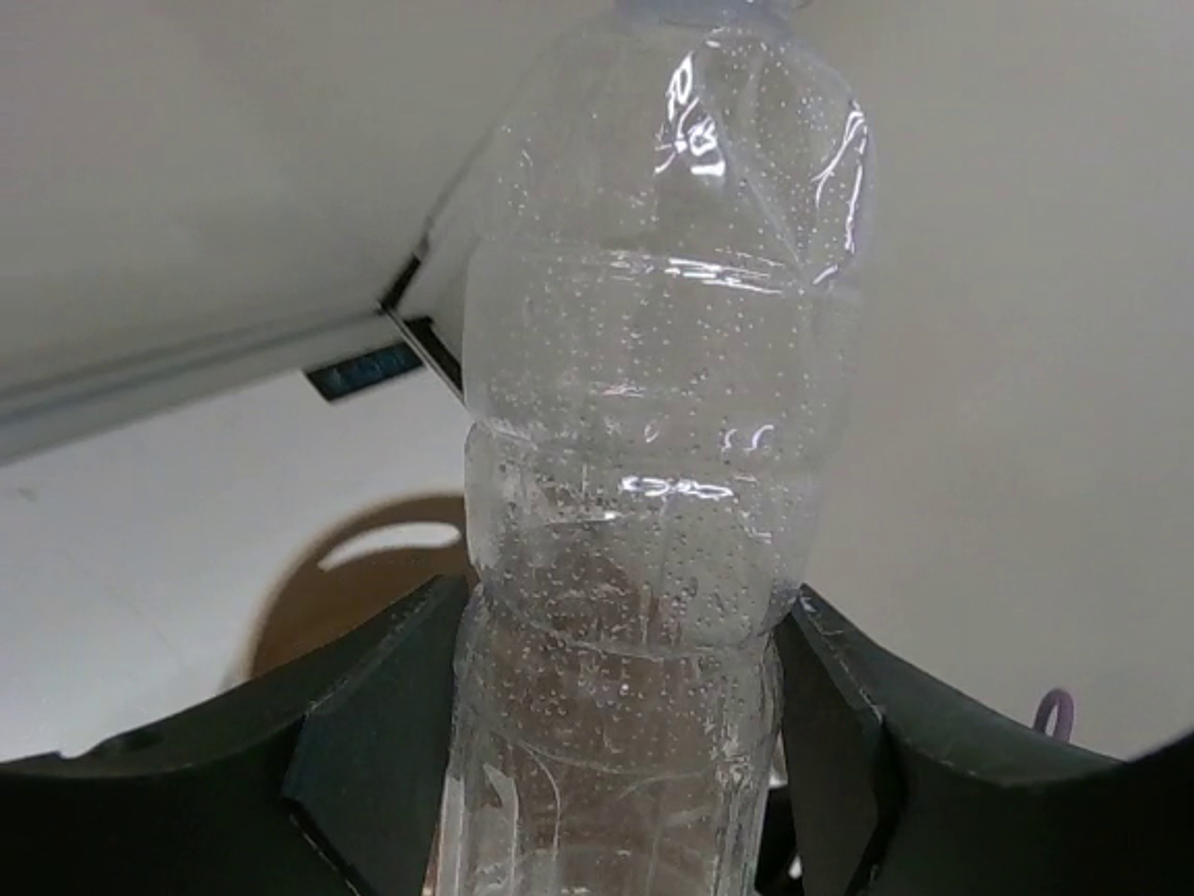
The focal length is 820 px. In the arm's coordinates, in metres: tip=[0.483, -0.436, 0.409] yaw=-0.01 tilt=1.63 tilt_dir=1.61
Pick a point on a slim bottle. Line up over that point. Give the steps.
Slim bottle: at (660, 285)
Where the gripper would land: (618, 597)
Gap right in the image ~ -0.028 m, after correcting for the viewing angle (in raw pixels, the point is right of the landing spot)
Gap up in the image ~ 0.014 m
Image right, in the arm's axes = (cos(yaw), sin(yaw)) = (cos(-0.01), sin(-0.01)) = (1.000, -0.010)
Image up, in the arm's axes = (-sin(yaw), cos(yaw)) = (0.010, 1.000)
Move = gap right * image right + gap up * image up = -0.028 * (1.000, -0.010) + 0.014 * (0.010, 1.000) = (-0.028, 0.014) m
New position = tip + move = (0.483, -0.436) + (-0.028, 0.014) = (0.455, -0.422) m
Length of the move = sqrt((-0.028)**2 + 0.014**2) = 0.031 m
Lined up to begin with (within 0.02 m)? 0.031 >= 0.02, so no
